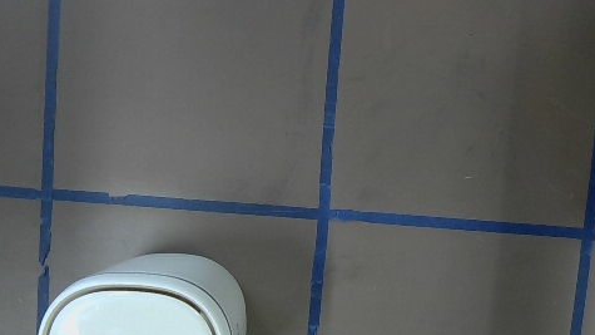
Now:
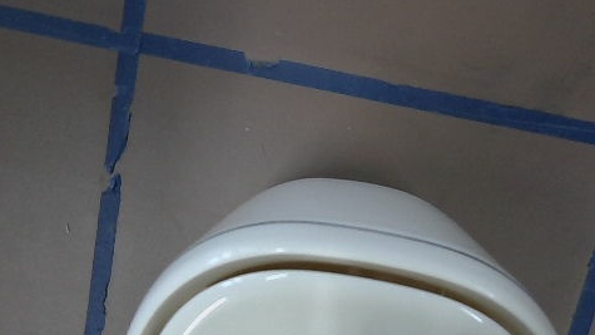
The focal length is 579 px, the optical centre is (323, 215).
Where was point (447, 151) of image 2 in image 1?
[223, 231]
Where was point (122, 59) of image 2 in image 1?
[43, 204]
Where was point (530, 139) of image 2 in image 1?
[265, 219]
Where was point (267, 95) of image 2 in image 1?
[123, 213]
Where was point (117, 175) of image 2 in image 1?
[46, 266]
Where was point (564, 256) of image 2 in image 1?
[296, 279]
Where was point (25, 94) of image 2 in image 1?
out of view
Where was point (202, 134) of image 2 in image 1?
[90, 238]
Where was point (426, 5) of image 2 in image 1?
[199, 158]
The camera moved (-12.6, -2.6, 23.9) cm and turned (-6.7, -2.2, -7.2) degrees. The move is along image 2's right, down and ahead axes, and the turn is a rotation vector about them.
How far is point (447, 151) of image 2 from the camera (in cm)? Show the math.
Match in image 1: (223, 231)
Lens distortion: small
Corrected for the turn = (223, 231) rotated by (6.7, 2.2, 7.2) degrees = (248, 152)
Parallax in x = 248 - 447 = -199 px
Pixels from centre = 248 - 323 = -75 px
Depth = (focal length × move right - pixels from centre × move ahead) / parallax = (579 × (-12.6) - (-75) × 23.9) / (-199) = (-7295.4 - (-1792.5)) / (-199) = -5502.9 / (-199) = 27.7 cm
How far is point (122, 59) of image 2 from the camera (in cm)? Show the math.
Match in image 1: (43, 204)
Lens distortion: small
Corrected for the turn = (43, 204) rotated by (6.7, 2.2, 7.2) degrees = (74, 103)
Parallax in x = 74 - 122 = -48 px
Pixels from centre = 74 - 323 = -249 px
Depth = (focal length × move right - pixels from centre × move ahead) / parallax = (579 × (-12.6) - (-249) × 23.9) / (-48) = (-7295.4 - (-5951.1)) / (-48) = -1344.3 / (-48) = 28.0 cm
